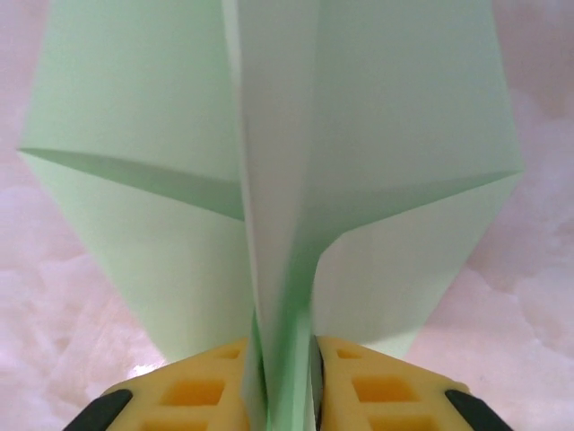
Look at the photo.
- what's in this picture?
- A folded piece of pale green paper, possibly a paper plane, is held between two yellow gripper fingers above a pale pinkish surface.
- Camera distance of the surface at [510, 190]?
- 3.8 in.
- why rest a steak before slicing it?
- Resting helps the meat hold onto its juices when it's cut.
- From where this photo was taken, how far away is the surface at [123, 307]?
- 4.1 in.
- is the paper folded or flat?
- Folded
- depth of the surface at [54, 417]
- 4.4 in.
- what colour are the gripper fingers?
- Yellow with black parts
